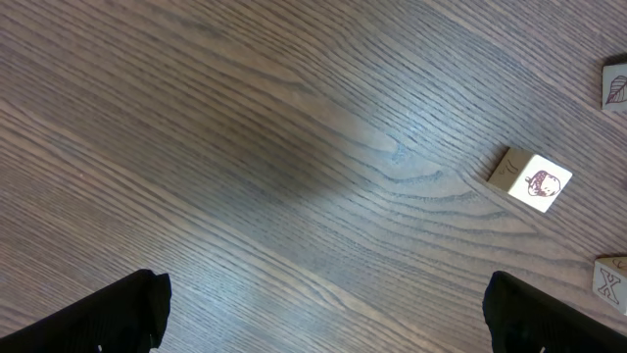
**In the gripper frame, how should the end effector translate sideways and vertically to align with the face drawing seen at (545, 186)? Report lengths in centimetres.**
Aligning the claw with the face drawing seen at (545, 186) in the gripper's frame takes 15.1 centimetres right and 2.4 centimetres down.

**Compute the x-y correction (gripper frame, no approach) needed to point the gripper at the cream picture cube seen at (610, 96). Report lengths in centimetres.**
Move the gripper 20.1 centimetres right and 2.7 centimetres up.

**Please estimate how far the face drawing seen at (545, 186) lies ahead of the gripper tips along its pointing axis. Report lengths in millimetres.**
112 millimetres along the approach axis.

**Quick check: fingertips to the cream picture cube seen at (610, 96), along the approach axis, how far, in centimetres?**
About 14.5 centimetres.

